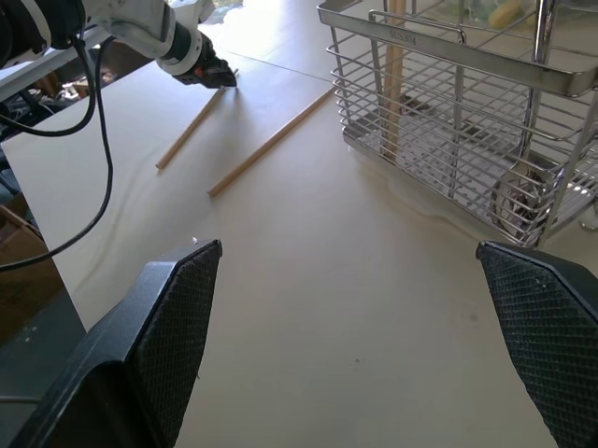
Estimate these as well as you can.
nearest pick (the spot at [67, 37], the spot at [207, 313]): The spot at [207, 313]
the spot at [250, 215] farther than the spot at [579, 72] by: 196 mm
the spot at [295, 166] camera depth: 394 mm
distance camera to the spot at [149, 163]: 468 mm
